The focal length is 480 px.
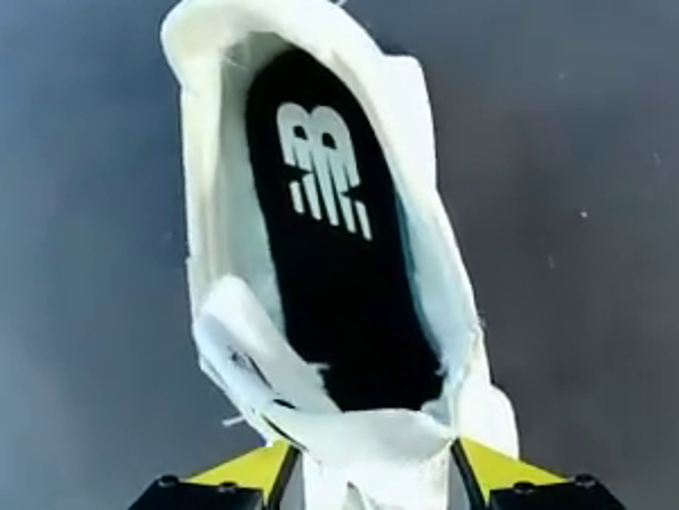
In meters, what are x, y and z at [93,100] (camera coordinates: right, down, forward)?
(-0.153, -0.095, 0.257)

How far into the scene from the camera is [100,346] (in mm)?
269

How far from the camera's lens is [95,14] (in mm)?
254

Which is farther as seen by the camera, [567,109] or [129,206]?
[129,206]

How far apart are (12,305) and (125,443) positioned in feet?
0.426

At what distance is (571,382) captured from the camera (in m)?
0.212

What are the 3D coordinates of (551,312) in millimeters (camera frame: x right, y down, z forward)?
(101, 28, 212)

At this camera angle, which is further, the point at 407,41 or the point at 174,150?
the point at 174,150

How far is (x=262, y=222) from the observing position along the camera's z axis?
194mm

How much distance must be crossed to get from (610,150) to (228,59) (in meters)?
0.176

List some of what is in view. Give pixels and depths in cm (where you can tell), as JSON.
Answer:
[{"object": "black insole", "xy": [339, 251], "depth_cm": 18.9}, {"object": "raised tongue", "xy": [377, 502]}]

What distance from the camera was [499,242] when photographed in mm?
215

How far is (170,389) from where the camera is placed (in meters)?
0.259

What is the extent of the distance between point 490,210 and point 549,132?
48 millimetres

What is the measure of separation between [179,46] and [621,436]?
0.264 m

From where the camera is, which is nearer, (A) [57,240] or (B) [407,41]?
(B) [407,41]

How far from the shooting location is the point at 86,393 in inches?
10.84

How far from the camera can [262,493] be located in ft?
0.286
